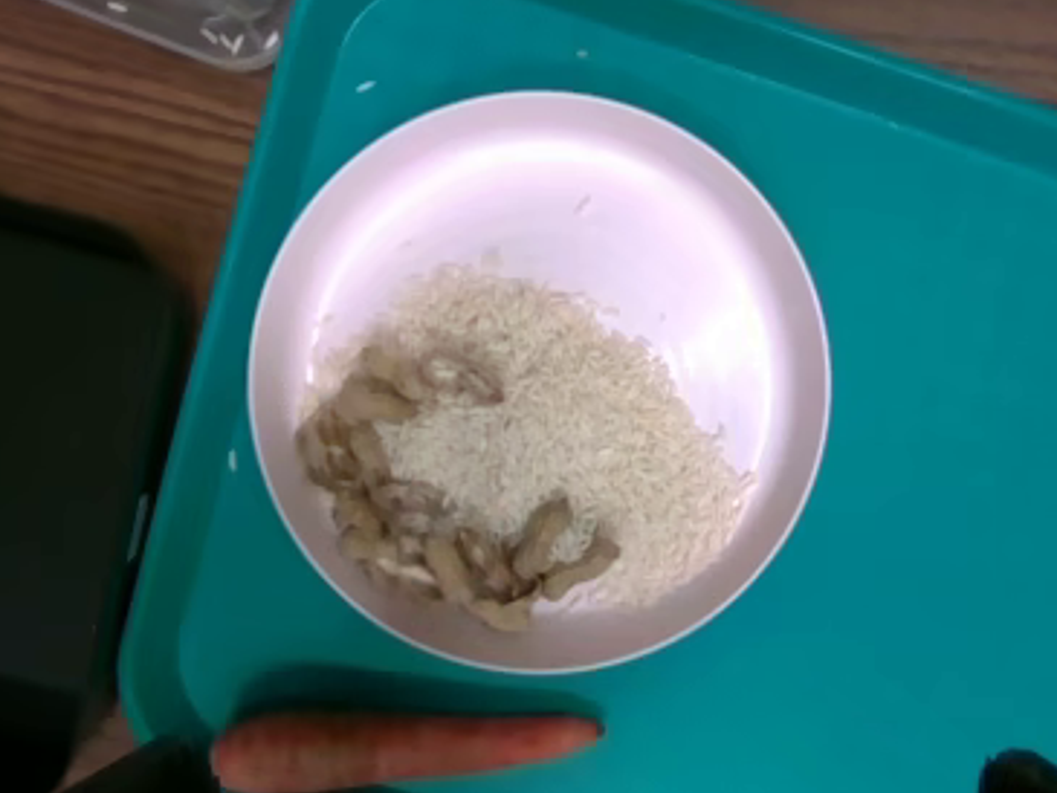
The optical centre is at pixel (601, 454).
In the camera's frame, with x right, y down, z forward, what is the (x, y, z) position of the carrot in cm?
(-9.7, 9.5, 29.9)
